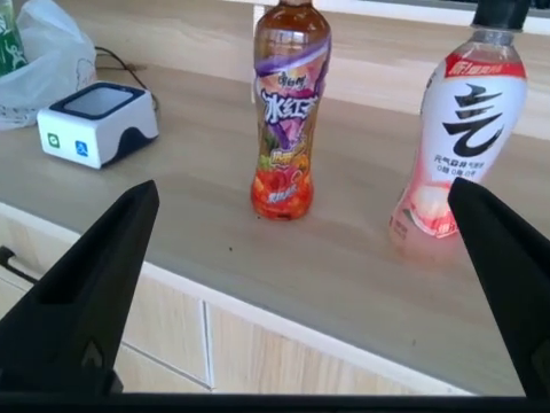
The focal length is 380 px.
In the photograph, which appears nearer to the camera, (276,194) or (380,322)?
(380,322)

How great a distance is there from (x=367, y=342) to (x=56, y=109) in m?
0.409

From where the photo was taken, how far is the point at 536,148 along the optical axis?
0.514 meters

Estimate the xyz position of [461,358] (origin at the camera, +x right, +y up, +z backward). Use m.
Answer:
(0.118, -0.096, -0.233)

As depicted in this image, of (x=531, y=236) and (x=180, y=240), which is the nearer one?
(x=531, y=236)

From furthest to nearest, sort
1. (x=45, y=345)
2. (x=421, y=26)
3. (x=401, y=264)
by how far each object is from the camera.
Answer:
(x=421, y=26) → (x=401, y=264) → (x=45, y=345)

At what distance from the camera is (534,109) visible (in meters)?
0.532

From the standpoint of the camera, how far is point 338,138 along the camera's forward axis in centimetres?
50.6

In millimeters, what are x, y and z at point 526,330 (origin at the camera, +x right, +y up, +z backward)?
(57, -28, -83)

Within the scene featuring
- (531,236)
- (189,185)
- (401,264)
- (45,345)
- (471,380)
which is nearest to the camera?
(45,345)

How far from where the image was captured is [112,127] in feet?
1.390

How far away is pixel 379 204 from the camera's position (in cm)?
37.3

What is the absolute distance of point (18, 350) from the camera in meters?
0.065

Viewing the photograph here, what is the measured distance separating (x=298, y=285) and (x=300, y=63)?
0.550 ft

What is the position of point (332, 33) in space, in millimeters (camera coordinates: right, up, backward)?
(91, 274, -587)

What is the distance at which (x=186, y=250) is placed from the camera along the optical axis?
30.7cm

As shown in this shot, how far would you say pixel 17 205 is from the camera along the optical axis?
0.348 m

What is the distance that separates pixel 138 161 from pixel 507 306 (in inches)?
16.33

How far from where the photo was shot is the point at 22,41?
61.9 centimetres

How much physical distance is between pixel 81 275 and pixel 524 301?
101mm

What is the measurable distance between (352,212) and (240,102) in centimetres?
32.8

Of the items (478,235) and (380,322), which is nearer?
(478,235)

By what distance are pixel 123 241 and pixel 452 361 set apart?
22.2 cm
